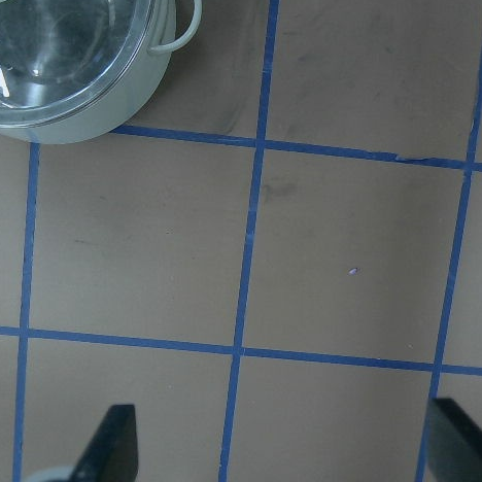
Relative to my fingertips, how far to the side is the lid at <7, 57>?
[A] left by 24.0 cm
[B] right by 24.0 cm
A
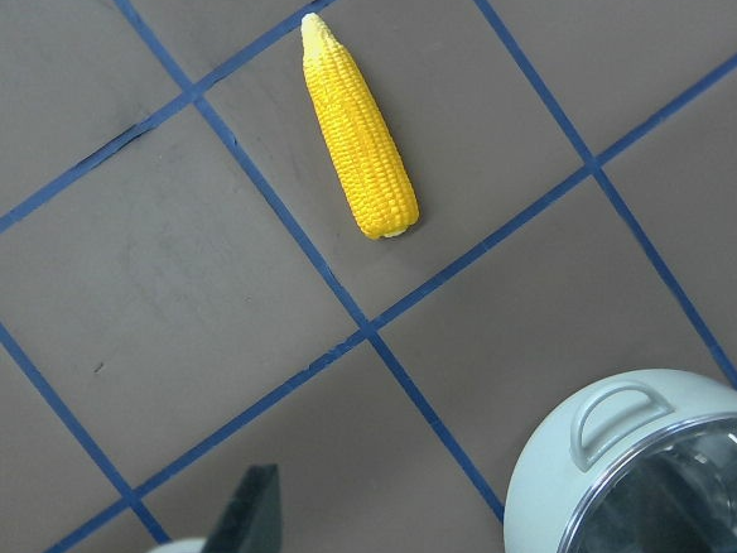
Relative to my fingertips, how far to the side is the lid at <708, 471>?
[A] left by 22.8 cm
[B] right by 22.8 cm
B
